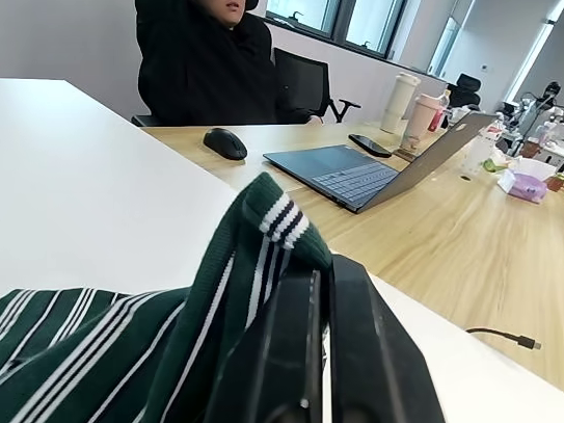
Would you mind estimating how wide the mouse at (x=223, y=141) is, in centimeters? Around 5.1 centimeters
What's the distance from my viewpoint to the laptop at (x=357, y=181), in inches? Around 27.1 inches
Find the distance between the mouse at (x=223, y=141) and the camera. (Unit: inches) Around 25.0 inches
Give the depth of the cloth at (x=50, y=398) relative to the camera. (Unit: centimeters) Around 17.0 centimeters
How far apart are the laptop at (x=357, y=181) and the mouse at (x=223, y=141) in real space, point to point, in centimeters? Around 29.0 centimeters
